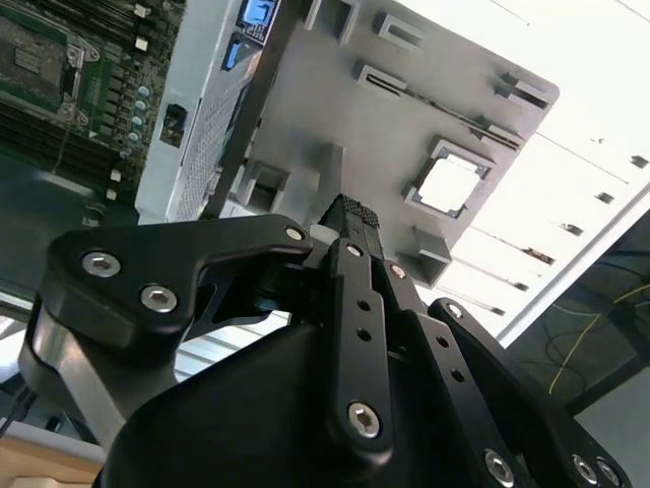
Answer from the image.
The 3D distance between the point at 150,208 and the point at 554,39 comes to 12.6 inches.
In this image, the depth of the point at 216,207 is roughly 14.9 inches.
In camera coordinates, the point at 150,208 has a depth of 8.2 inches.
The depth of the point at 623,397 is 63.6 inches.
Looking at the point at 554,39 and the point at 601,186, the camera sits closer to the point at 554,39.
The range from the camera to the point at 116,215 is 14.3 inches.
